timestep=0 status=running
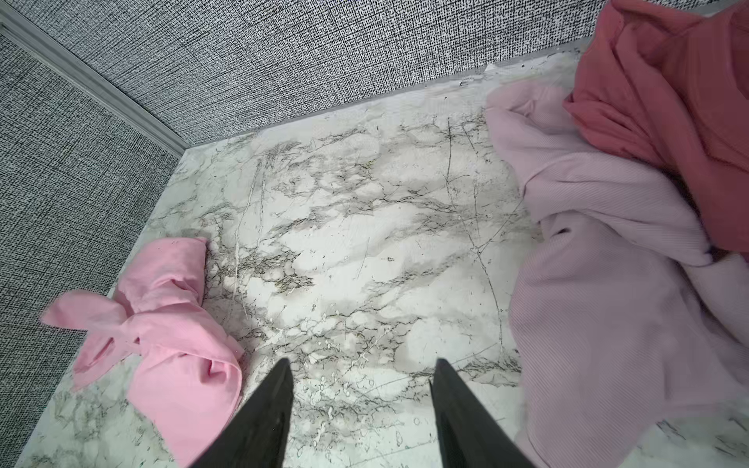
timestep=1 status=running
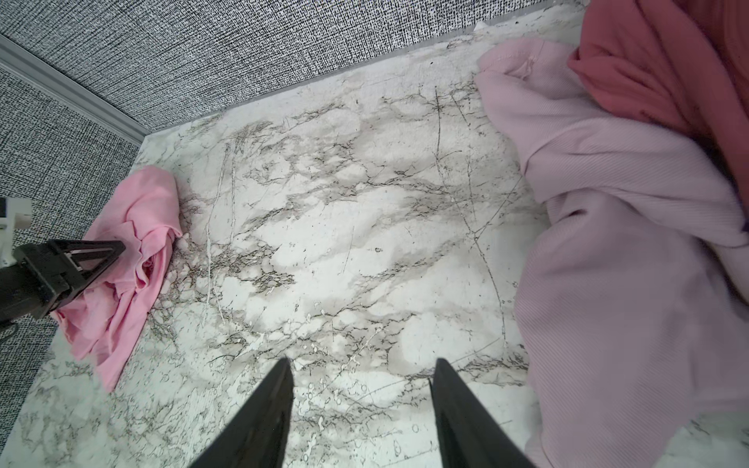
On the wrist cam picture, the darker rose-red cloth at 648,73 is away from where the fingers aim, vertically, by 4 in up.
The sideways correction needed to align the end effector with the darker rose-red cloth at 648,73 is 8 in right.
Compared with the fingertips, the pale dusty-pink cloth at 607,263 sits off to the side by 6 in right.
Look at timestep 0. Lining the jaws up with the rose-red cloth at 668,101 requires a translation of 9 in right and 3 in up.
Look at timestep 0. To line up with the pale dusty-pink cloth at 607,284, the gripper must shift right.
